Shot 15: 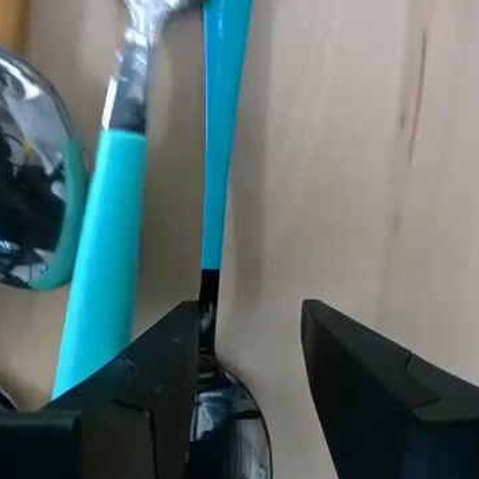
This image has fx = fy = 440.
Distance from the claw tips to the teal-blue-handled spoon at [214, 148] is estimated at 2 inches.
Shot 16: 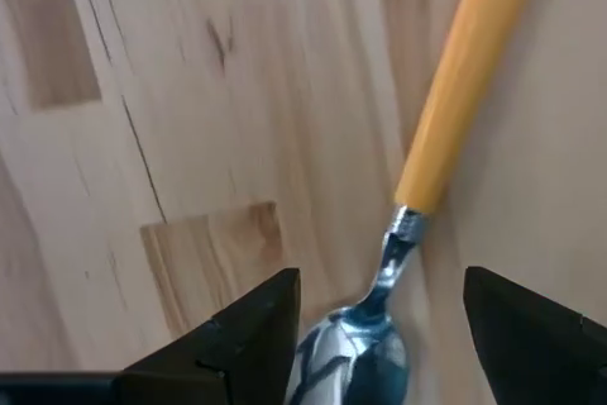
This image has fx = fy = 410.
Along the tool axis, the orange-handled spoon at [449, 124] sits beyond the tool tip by 1 inch.
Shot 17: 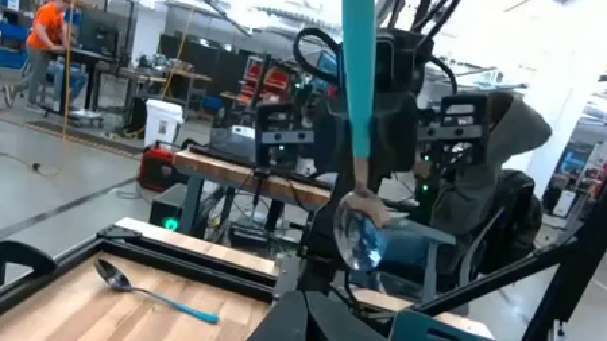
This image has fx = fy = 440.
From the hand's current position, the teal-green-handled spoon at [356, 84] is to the right.
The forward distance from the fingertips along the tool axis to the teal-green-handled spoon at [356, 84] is 7 inches.
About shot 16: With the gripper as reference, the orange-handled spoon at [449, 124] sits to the right.
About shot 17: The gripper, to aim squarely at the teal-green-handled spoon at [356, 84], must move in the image up.
